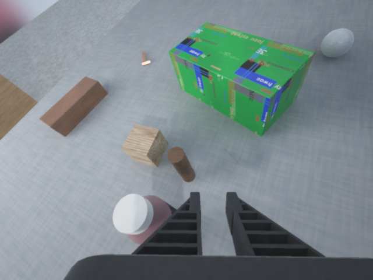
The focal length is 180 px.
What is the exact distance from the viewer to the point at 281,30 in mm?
387

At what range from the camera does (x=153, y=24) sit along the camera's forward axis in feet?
1.745

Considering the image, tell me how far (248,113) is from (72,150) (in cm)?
32.4

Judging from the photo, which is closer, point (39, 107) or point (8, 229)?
point (8, 229)

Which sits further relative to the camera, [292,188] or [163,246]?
[292,188]

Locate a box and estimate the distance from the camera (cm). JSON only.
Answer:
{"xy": [240, 74], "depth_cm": 23.0}

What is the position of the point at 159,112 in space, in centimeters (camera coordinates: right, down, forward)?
(-5.2, -5.2, 34.3)

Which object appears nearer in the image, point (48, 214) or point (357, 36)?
point (48, 214)

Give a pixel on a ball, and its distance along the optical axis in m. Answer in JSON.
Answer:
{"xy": [337, 42], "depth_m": 0.287}

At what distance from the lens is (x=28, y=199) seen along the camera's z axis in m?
0.308

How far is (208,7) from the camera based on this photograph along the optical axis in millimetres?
511

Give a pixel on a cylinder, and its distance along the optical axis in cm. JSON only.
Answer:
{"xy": [181, 164], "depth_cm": 20.8}

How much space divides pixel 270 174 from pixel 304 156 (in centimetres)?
5.1

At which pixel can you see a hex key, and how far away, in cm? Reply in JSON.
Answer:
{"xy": [144, 59], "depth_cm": 43.3}

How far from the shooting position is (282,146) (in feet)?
0.838

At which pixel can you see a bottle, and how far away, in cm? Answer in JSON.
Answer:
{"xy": [140, 215], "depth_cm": 14.2}

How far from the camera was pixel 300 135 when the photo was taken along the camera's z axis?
0.258m

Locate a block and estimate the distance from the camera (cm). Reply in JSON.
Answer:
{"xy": [74, 106], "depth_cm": 35.8}

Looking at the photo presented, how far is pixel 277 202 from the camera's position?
22.1cm

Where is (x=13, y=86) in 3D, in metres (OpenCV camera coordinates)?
(-1.461, -0.449, 1.515)

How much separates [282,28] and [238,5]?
0.164m

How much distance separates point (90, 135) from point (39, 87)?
2.379 m

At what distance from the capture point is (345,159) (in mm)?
228
